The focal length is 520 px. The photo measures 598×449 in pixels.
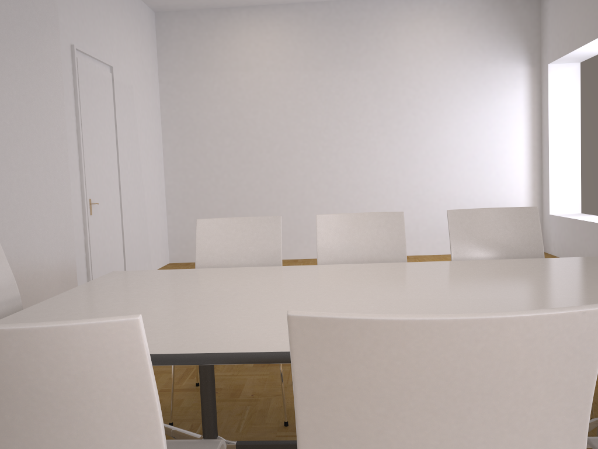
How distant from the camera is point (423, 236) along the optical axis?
23.4ft

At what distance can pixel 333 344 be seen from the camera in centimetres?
78

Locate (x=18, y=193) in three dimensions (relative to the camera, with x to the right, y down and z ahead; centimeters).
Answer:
(-198, -14, 366)

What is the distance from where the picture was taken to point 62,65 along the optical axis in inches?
183

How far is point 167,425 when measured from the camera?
2.14 m

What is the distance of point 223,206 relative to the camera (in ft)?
23.9

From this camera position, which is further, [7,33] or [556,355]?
[7,33]

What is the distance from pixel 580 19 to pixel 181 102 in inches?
198

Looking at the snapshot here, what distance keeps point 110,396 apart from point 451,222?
2.22 m

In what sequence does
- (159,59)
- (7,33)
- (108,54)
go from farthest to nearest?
(159,59) → (108,54) → (7,33)

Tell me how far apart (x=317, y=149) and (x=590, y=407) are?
6.44 m

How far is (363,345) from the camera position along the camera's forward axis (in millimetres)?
766

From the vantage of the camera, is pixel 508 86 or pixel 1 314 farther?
pixel 508 86

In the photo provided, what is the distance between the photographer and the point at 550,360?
769 millimetres

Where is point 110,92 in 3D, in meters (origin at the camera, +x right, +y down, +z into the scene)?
(-2.03, -1.30, 5.57)

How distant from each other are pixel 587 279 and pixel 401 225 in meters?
1.04

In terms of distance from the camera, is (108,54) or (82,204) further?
(108,54)

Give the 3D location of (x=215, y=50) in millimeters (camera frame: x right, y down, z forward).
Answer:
(-1156, -2248, 7144)

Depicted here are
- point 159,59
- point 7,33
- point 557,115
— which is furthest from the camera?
point 159,59

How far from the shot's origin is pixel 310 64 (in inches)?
278

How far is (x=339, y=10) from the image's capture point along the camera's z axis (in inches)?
275

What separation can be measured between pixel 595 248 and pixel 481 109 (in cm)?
237

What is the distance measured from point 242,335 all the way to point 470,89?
6.42 meters
